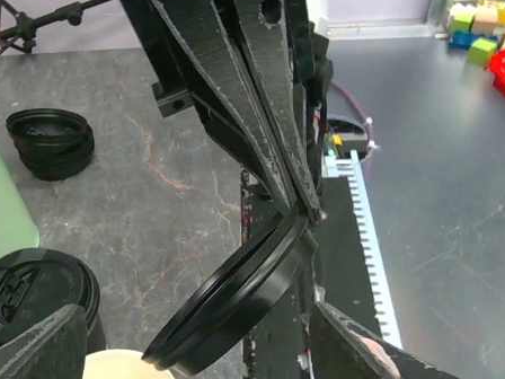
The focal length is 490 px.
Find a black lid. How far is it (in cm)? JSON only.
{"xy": [240, 299], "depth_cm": 16.2}
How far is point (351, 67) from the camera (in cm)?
70.5
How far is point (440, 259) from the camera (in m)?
0.472
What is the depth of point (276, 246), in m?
0.174
